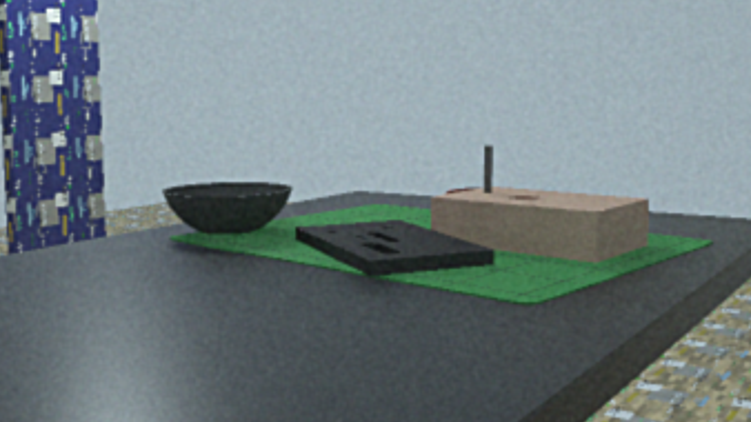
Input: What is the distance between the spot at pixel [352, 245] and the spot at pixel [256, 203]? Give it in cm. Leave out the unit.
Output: 15
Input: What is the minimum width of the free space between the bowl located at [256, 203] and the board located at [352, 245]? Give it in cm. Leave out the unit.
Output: 4
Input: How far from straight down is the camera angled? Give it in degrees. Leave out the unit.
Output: 82
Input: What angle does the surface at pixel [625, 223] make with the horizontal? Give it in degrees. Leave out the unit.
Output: 90
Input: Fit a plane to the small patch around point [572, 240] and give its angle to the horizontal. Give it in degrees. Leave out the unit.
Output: 90
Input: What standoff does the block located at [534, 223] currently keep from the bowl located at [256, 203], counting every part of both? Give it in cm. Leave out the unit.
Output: 15
